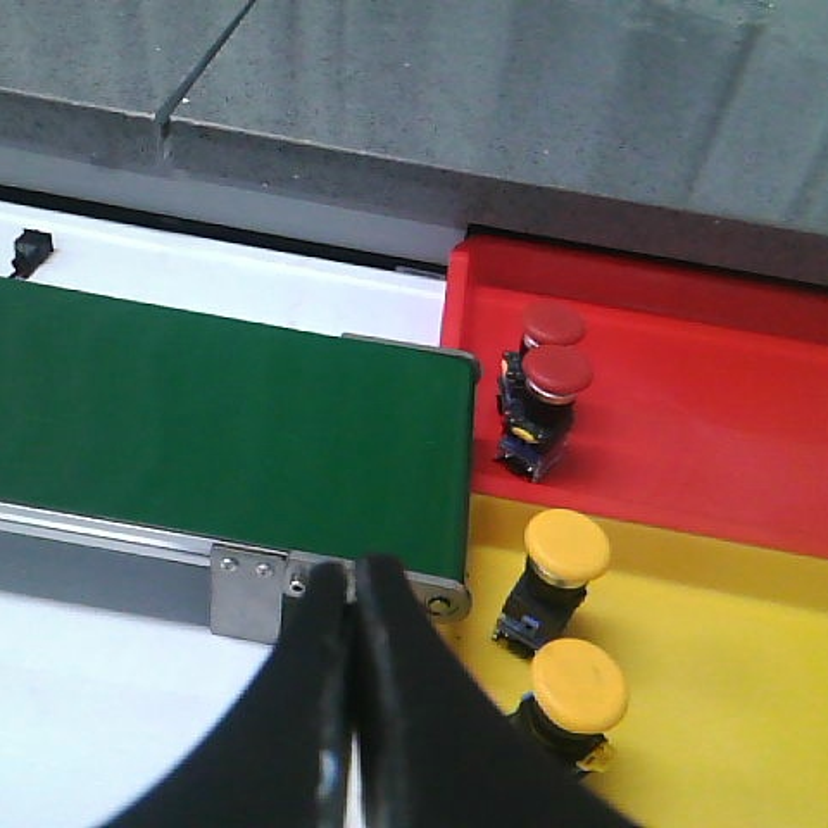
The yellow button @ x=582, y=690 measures 1.4 inches across.
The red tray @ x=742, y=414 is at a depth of 22.3 inches.
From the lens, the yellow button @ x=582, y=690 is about 12.8 inches away.
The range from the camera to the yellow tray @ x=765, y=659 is 16.9 inches.
